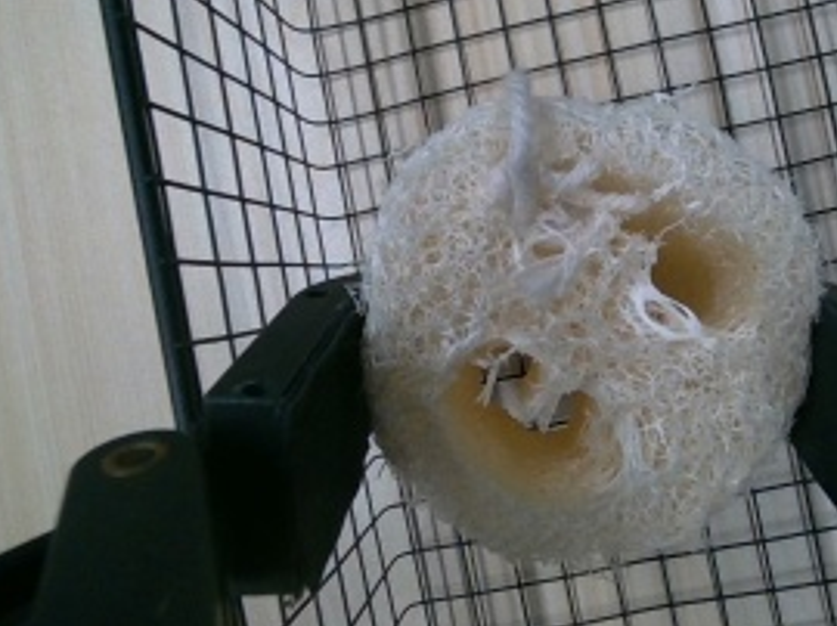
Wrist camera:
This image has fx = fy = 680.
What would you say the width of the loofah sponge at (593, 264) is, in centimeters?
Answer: Approx. 5.1 cm.
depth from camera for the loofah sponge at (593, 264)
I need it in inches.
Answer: Approx. 2.8 in.
